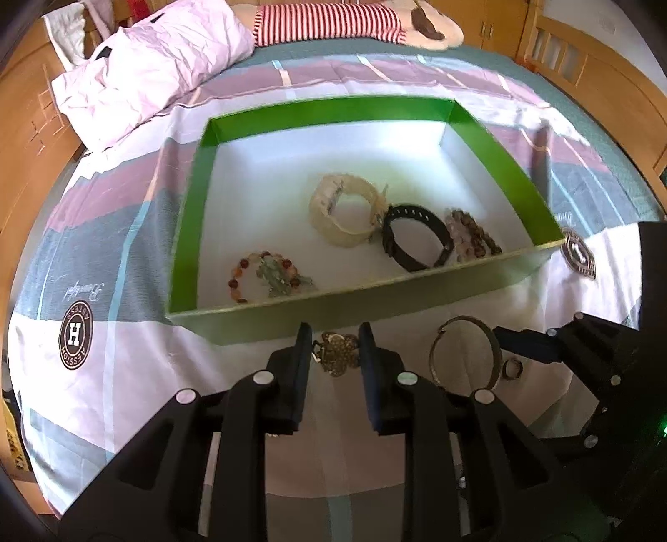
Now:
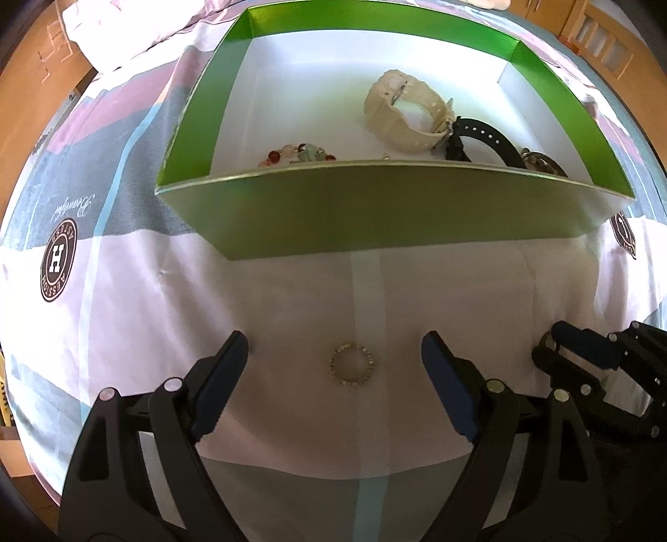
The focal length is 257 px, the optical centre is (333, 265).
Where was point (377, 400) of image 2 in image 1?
[331, 439]
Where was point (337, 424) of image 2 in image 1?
[304, 457]
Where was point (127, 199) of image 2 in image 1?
[134, 292]
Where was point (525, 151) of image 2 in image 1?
[460, 213]
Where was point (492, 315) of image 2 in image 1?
[423, 370]
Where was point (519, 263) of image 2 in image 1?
[449, 324]
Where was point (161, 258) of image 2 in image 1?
[168, 343]
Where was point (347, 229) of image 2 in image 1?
[293, 325]
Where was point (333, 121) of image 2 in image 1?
[288, 224]
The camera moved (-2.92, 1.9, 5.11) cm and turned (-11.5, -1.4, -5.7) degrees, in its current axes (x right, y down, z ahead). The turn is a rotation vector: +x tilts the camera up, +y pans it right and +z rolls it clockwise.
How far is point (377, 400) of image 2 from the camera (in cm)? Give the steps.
In image 1: (331, 439)
Lens distortion: too large to triangulate
Depth ≈ 11.3 cm
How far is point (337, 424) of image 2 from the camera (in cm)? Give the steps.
In image 1: (304, 457)
Lens distortion: too large to triangulate
Depth ≈ 10.9 cm
